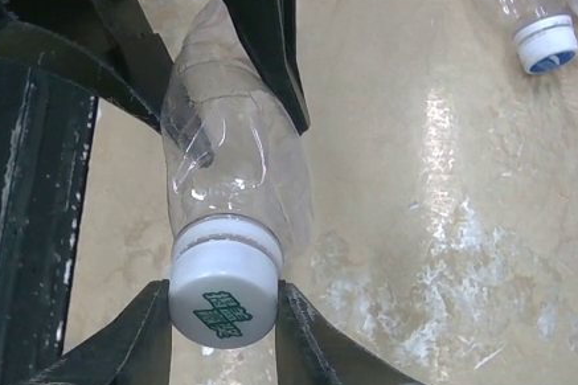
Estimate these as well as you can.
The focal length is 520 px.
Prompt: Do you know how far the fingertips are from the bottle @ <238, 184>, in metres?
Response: 0.032

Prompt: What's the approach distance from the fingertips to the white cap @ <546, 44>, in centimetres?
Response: 19.8

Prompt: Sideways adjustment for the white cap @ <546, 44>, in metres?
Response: right by 0.188

